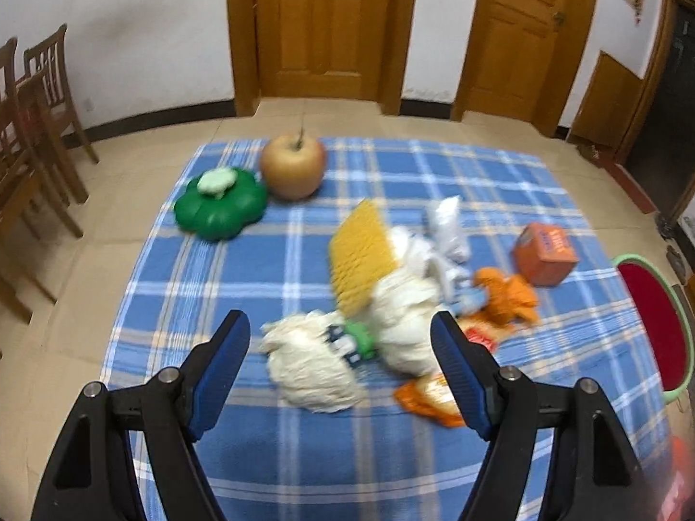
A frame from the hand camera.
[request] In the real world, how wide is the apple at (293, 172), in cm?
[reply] Approx. 6.6 centimetres
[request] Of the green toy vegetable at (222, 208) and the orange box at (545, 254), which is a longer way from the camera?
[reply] The green toy vegetable
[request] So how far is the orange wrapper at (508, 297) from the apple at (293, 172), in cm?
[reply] Approx. 21.5 centimetres
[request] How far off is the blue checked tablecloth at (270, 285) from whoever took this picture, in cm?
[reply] Approx. 23.2 centimetres
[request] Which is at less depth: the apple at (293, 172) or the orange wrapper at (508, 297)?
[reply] The orange wrapper
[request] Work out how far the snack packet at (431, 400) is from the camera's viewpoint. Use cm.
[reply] Approx. 15.6 centimetres
